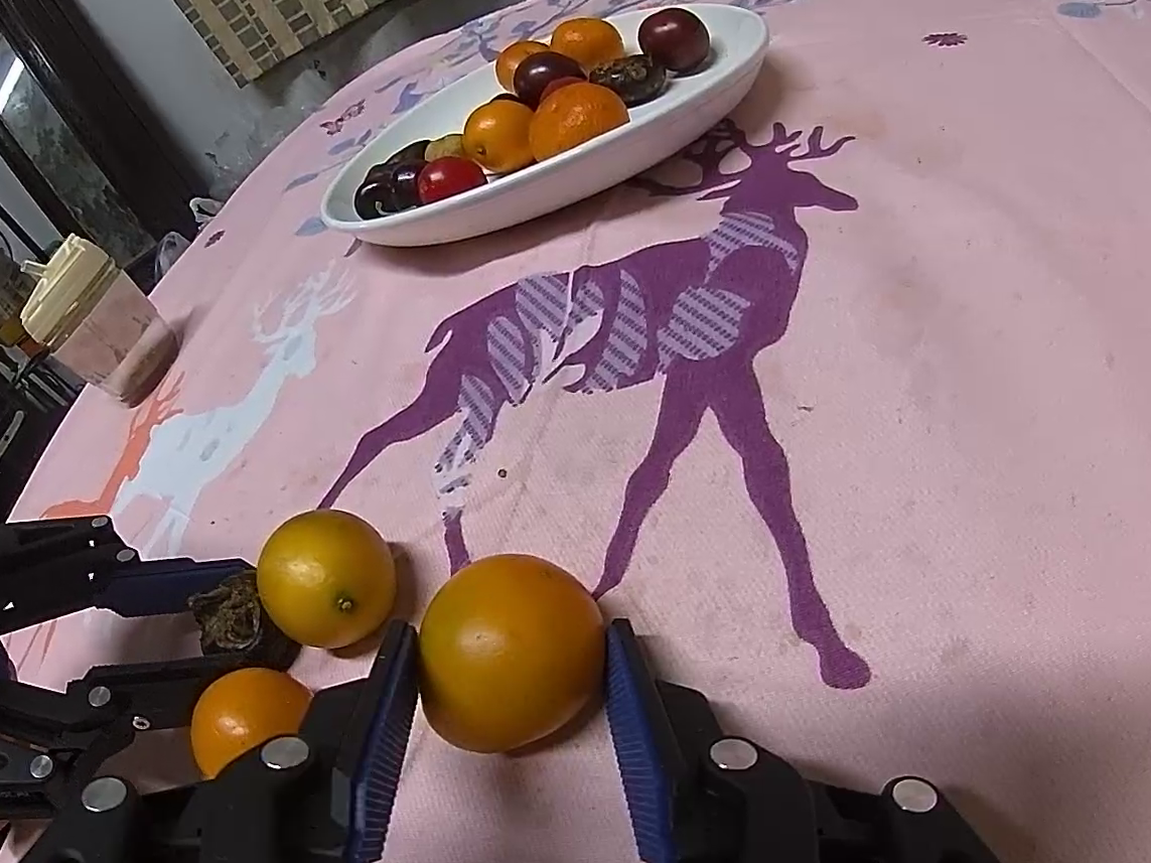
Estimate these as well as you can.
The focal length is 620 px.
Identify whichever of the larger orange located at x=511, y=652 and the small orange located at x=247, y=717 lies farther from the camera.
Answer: The small orange, by depth.
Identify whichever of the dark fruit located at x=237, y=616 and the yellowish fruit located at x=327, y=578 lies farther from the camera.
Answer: The dark fruit, by depth.
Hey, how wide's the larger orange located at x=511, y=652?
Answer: Best guess: 35 mm.
